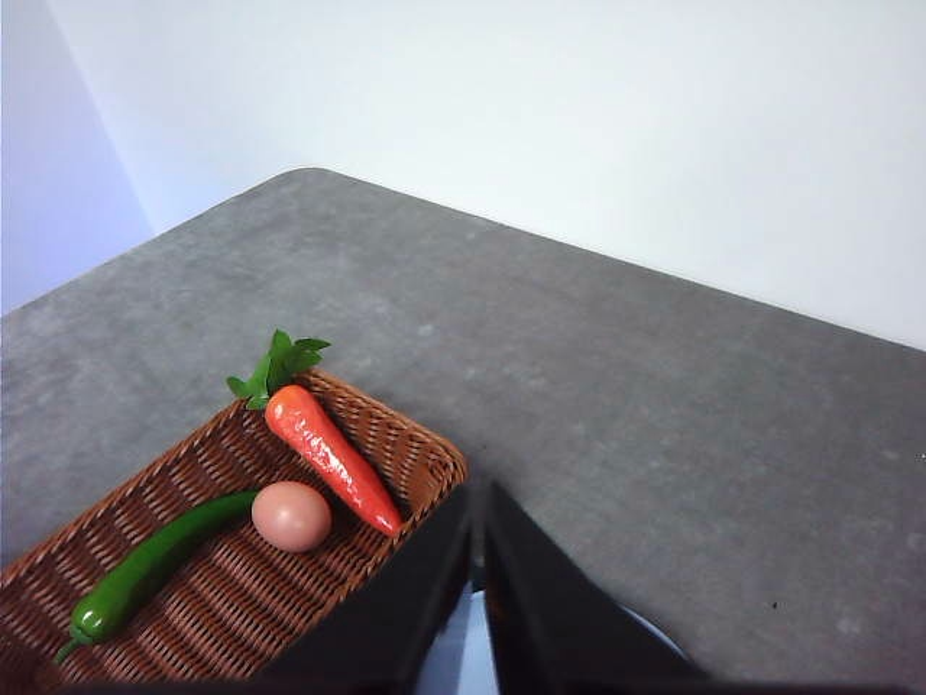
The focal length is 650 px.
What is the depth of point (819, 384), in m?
0.55
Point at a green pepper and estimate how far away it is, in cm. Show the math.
Location: (102, 614)
Endpoints: (132, 550), (163, 584)
Span in pixels = sqrt((163 - 132)^2 + (584 - 550)^2) = 46 px
Real span ≈ 3.0 cm
Distance from the camera = focal length * real span / span in pixels = 650 * 3.0 / 46 = 42.4 cm
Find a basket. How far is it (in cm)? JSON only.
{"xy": [246, 597], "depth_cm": 42.8}
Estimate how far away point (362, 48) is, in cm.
79.6
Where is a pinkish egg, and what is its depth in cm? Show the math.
Location: (291, 514)
Endpoints: (264, 488), (319, 543)
Span in pixels = sqrt((319 - 264)^2 + (543 - 488)^2) = 78 px
Real span ≈ 5.3 cm
Distance from the camera = focal length * real span / span in pixels = 650 * 5.3 / 78 = 44.2 cm
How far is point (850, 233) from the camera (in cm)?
55.1
